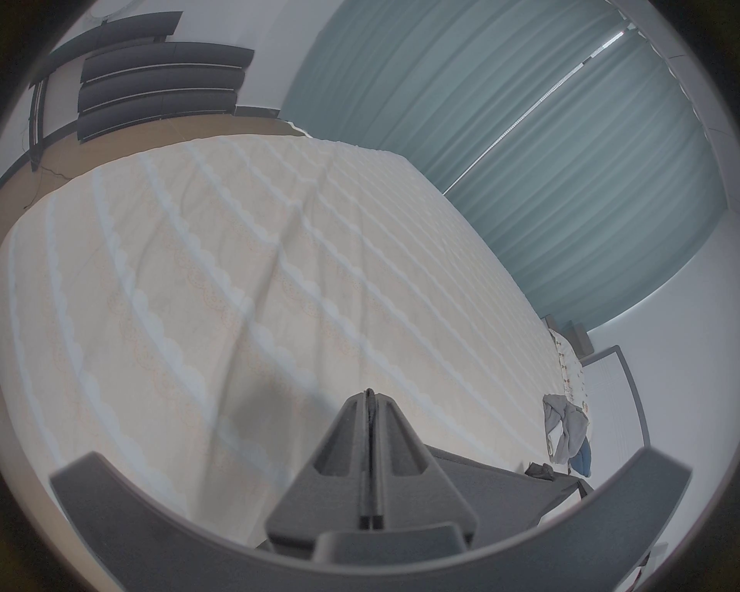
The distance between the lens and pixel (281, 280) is 20.8 cm.
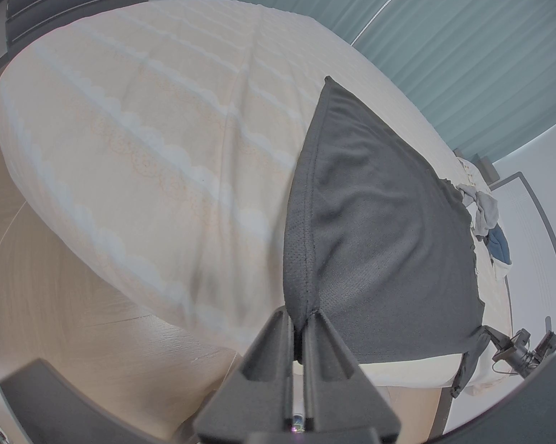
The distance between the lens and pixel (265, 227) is 14.3 cm.
